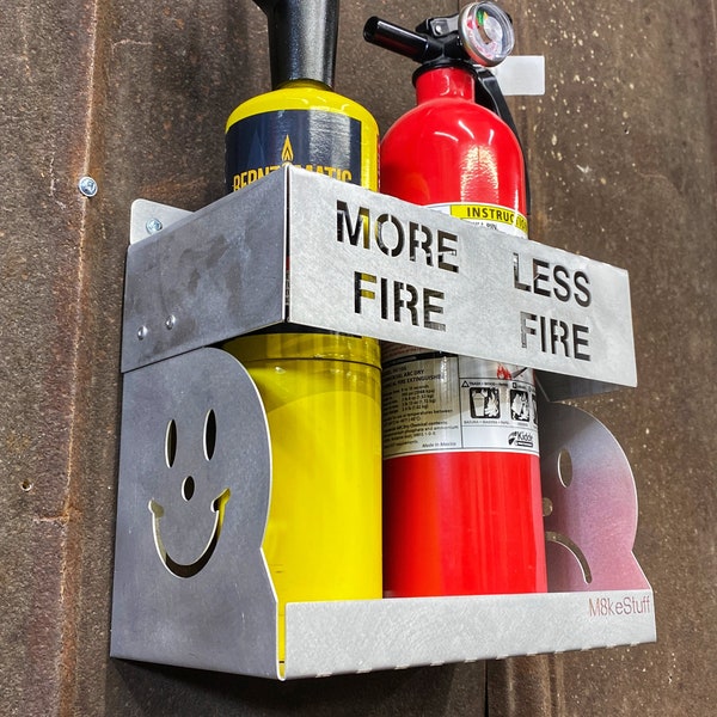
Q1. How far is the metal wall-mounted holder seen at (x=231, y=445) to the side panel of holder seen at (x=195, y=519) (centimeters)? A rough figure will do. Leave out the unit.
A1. 4

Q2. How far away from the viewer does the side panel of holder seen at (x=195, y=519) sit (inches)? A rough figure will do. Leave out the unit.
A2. 25

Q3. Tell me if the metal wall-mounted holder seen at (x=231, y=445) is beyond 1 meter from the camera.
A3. no

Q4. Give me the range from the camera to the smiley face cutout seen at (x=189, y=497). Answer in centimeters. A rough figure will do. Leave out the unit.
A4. 66

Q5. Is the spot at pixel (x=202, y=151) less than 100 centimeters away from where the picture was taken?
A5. yes

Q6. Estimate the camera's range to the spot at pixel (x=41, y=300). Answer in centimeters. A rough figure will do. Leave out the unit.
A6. 71

